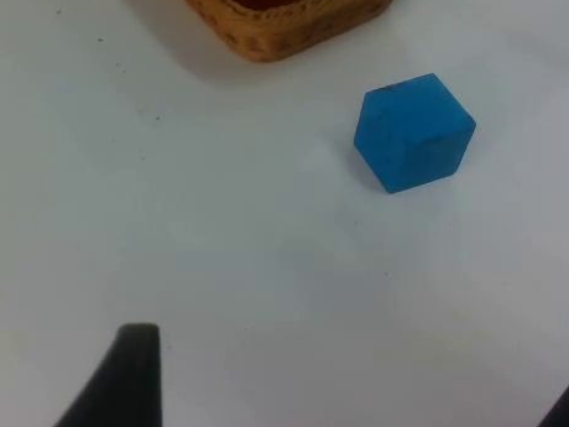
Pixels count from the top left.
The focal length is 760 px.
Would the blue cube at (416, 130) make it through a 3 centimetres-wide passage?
no
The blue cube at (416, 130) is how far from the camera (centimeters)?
The blue cube at (416, 130) is at a depth of 46.4 centimetres.
